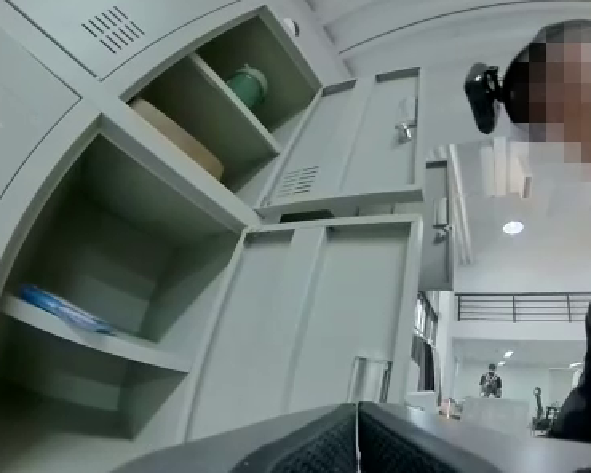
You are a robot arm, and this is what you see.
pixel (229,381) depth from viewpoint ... 268 mm.
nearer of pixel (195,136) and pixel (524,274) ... Pixel (195,136).
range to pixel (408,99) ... 410 mm.
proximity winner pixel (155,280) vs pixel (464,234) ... Pixel (155,280).
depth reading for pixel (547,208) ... 3191 mm.
